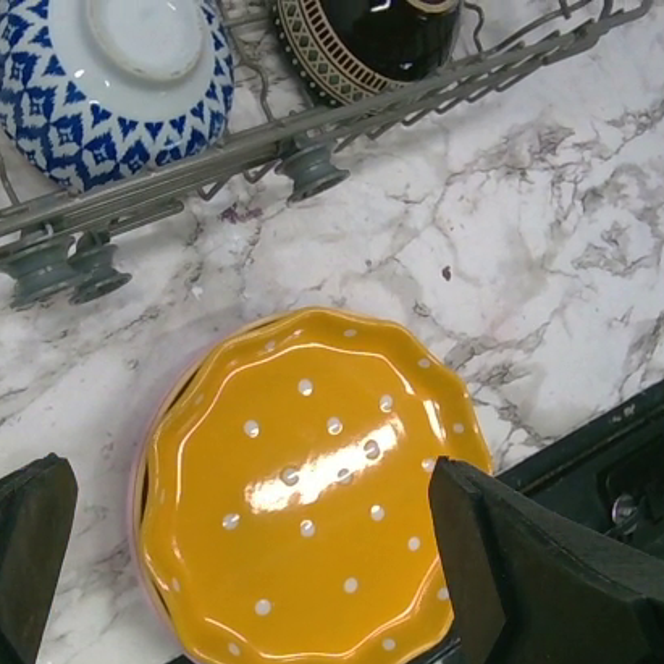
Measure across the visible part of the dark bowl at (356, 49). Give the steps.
Real span: about 8.9 cm
Edge pixels: (286, 51), (449, 51)
Apparent span = 449 - 286 = 163 px
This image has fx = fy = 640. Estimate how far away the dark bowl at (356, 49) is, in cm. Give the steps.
Depth = focal length * real span / apparent span = 640 * 8.9 / 163 = 34.9 cm
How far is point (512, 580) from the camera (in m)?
0.105
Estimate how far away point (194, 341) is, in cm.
33.4
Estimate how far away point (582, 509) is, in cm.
46.6
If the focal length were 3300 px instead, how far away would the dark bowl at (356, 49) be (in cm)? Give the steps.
Depth = focal length * real span / apparent span = 3300 * 8.9 / 163 = 180.2 cm
